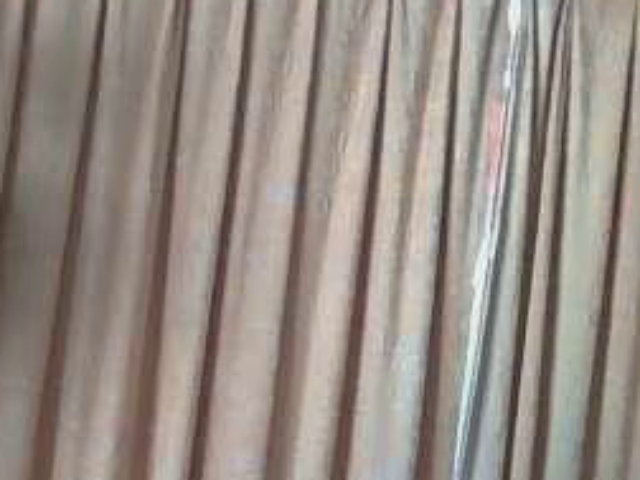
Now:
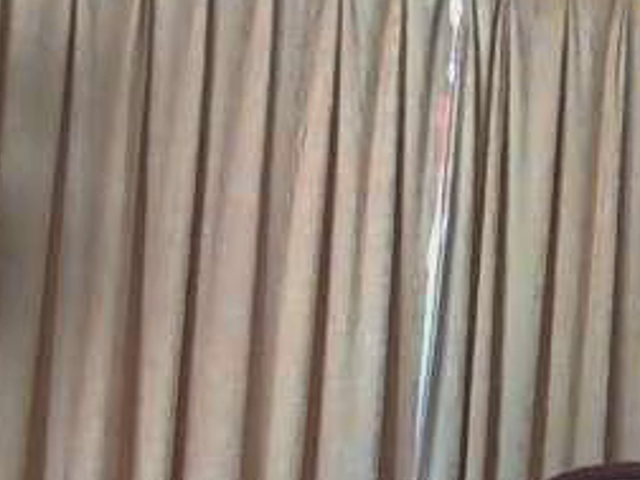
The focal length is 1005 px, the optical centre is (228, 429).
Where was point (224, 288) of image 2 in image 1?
[253, 299]
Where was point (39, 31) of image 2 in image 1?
[67, 18]
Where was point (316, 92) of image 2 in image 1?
[360, 94]
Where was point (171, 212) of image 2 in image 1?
[199, 215]
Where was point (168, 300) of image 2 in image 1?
[192, 310]
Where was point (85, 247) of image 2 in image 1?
[104, 250]
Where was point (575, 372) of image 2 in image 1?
[630, 406]
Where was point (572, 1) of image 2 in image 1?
out of view
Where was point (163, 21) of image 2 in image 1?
[200, 12]
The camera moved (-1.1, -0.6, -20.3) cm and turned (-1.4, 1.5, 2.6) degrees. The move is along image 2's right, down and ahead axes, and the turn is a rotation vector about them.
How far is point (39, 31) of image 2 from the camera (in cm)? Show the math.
In image 1: (67, 18)
Lens distortion: small
With the camera's turn undone = (67, 18) rotated by (1.4, -1.5, -2.6) degrees = (19, -5)
Parallax in y = -5 - 31 = -36 px
Pixels from centre = -5 - 429 = -434 px
Depth = (focal length * move down - pixels from centre * move ahead) / parallax = (1005 * (-0.6) - (-434) * (-20.3)) / (-36) = (-603 - 8810.2) / (-36) = -9413.2 / (-36) = 261.5 cm
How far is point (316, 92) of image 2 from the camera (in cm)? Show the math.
In image 1: (360, 94)
Lens distortion: small
With the camera's turn undone = (360, 94) rotated by (1.4, -1.5, -2.6) degrees = (318, 62)
Parallax in y = 62 - 92 = -30 px
Pixels from centre = 62 - 429 = -367 px
Depth = (focal length * move down - pixels from centre * move ahead) / parallax = (1005 * (-0.6) - (-367) * (-20.3)) / (-30) = (-603 - 7450.1) / (-30) = -8053.1 / (-30) = 268.4 cm
